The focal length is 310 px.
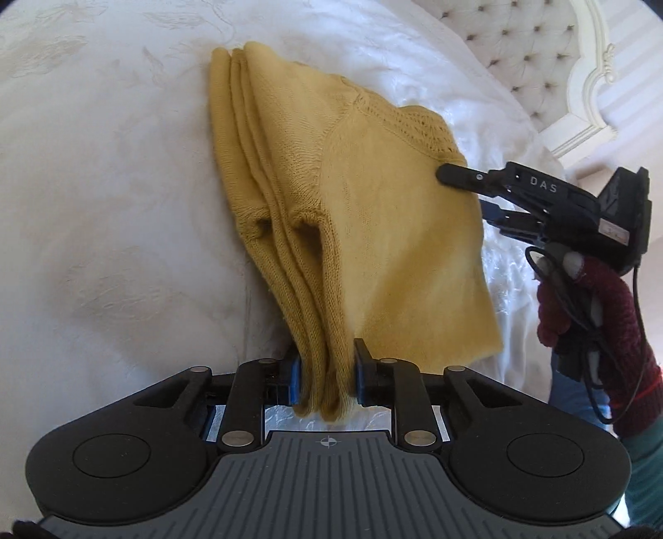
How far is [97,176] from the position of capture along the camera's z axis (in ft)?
0.331

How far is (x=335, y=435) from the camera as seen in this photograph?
0.062m

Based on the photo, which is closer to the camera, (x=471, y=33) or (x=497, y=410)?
(x=497, y=410)

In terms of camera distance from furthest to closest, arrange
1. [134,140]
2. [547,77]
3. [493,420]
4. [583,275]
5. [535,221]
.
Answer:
1. [547,77]
2. [535,221]
3. [583,275]
4. [134,140]
5. [493,420]

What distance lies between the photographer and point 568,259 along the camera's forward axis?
17.1 centimetres

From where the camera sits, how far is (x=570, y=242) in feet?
0.565

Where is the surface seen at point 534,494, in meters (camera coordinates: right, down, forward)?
(0.039, 0.041, 0.037)

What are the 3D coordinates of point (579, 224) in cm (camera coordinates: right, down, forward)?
(17.1, -3.5, 15.5)

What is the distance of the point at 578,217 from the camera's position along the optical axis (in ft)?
0.494

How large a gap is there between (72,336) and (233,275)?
73 mm

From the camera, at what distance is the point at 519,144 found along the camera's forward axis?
0.720m

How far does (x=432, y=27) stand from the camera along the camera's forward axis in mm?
726

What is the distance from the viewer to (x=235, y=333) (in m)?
0.119

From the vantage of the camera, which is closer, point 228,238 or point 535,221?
point 228,238

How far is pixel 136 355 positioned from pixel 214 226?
0.064m

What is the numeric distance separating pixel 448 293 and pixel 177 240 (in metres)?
0.152

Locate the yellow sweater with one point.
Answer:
(373, 231)

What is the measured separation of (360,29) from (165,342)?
0.525m
